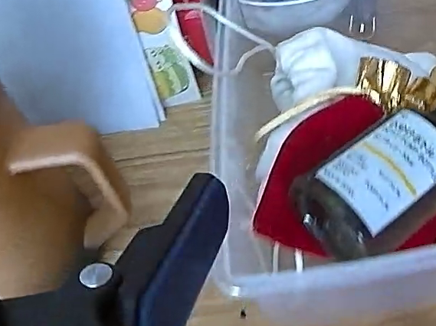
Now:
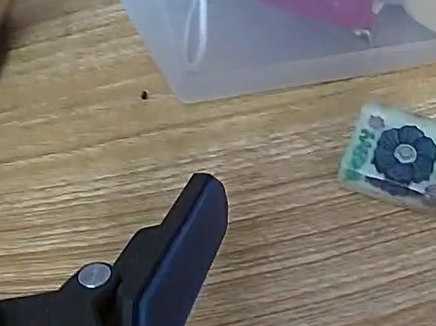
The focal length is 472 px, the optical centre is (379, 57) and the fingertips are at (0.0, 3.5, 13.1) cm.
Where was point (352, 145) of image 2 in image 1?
out of view
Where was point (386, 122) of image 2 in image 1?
out of view
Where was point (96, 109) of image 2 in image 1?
[200, 321]
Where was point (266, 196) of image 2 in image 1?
out of view
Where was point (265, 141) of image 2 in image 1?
out of view
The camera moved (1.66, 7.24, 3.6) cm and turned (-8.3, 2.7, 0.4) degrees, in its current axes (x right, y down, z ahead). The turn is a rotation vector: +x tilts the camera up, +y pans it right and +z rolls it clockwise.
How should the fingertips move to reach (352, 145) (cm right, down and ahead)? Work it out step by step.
Same point in image 1: out of view, so can't triangulate
Depth ≈ 13.6 cm
Right of the camera = (x - centre x) * depth / focal length = (352 - 379) * 13.6 / 472 = -0.8 cm
Down from the camera = (y - centre y) * depth / focal length = (145 - 57) * 13.6 / 472 = 2.5 cm
Offset = (right, down, depth) - fingertips = (-0.8, 2.5, 13.6) - (0.0, 3.5, 13.1) = (-0.8, -1.0, 0.5) cm
Between the fingers? maybe
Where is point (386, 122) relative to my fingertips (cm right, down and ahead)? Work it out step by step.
Same point in image 1: out of view, so can't triangulate
Depth ≈ 14.1 cm
Right of the camera = (x - centre x) * depth / focal length = (386 - 379) * 14.1 / 472 = 0.2 cm
Down from the camera = (y - centre y) * depth / focal length = (122 - 57) * 14.1 / 472 = 1.9 cm
Offset = (right, down, depth) - fingertips = (0.2, 1.9, 14.1) - (0.0, 3.5, 13.1) = (0.2, -1.6, 1.0) cm
Between the fingers? maybe
